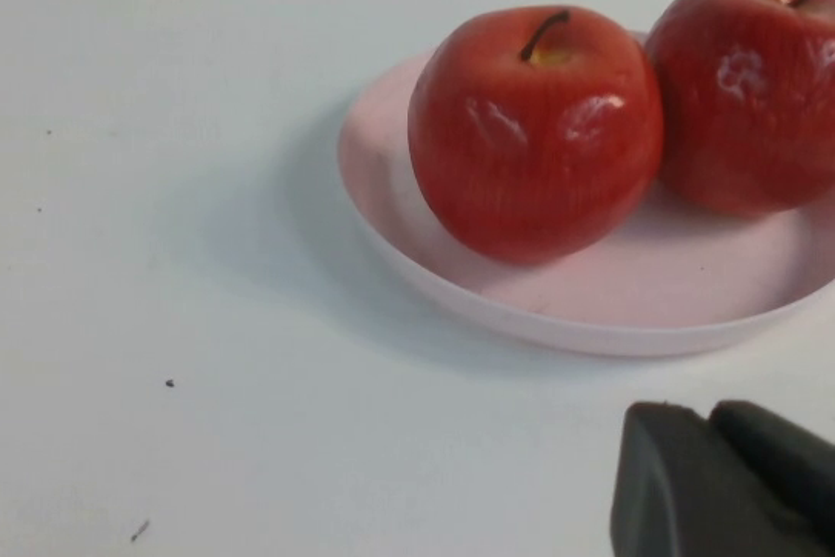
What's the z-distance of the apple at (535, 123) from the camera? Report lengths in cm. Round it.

26cm

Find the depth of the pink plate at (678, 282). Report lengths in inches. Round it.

12in

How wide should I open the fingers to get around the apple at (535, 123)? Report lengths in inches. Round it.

3in

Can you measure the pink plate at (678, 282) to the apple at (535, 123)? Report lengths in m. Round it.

0.08m

